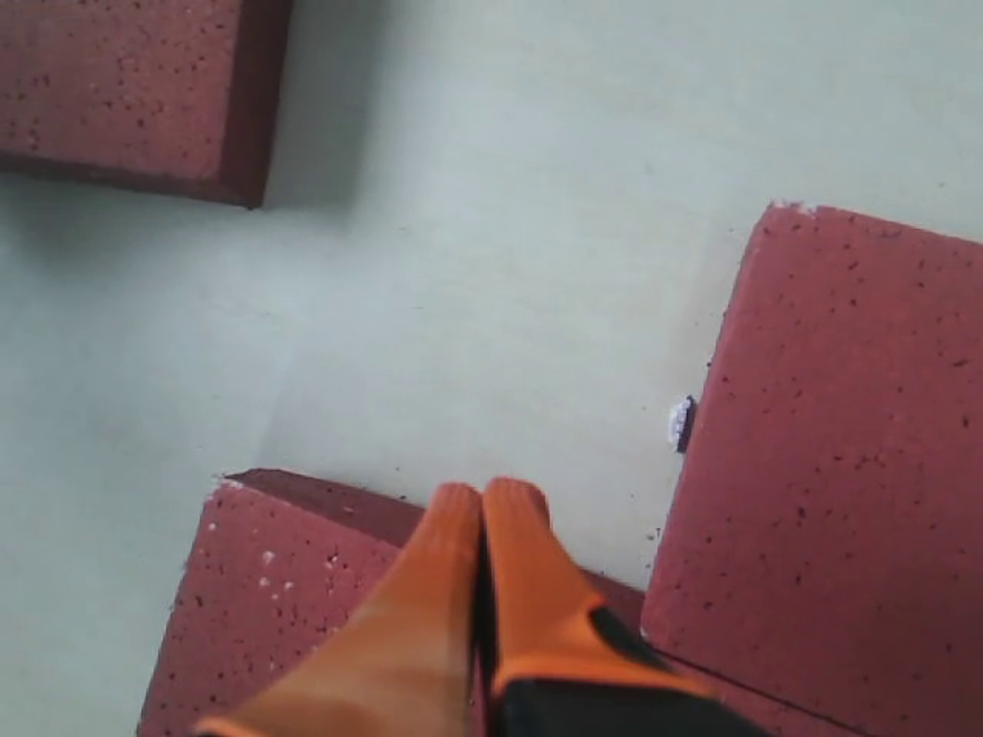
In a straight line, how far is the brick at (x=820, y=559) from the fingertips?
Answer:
4.2in
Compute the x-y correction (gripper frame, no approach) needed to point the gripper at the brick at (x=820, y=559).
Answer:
right 3.2in / down 1.7in
